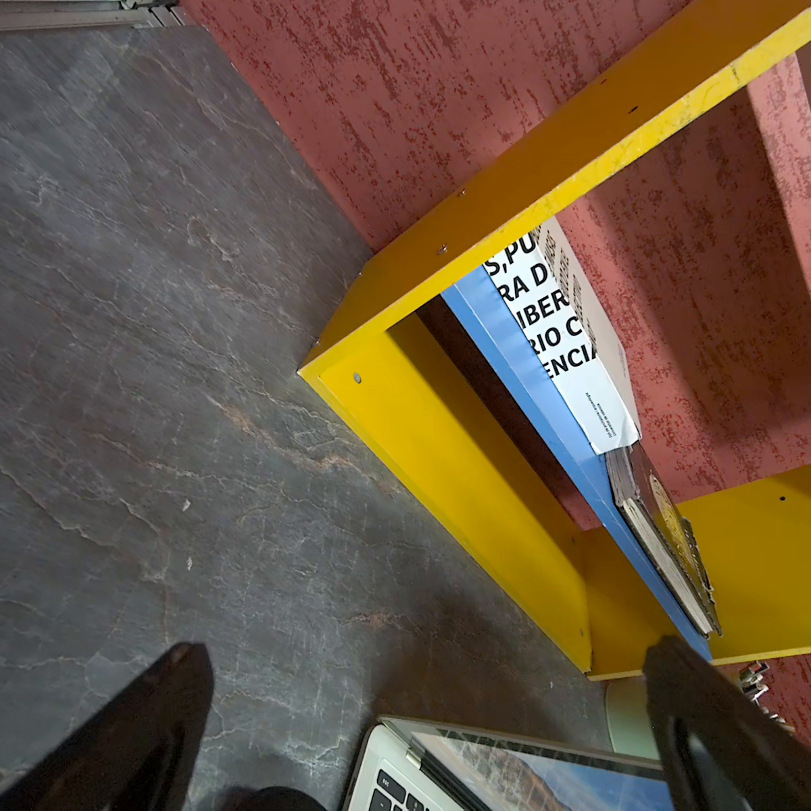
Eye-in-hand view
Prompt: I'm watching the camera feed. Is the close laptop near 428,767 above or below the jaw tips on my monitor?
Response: below

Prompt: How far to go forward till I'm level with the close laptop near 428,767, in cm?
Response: roughly 10.6 centimetres

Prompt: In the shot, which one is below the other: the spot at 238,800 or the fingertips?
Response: the spot at 238,800

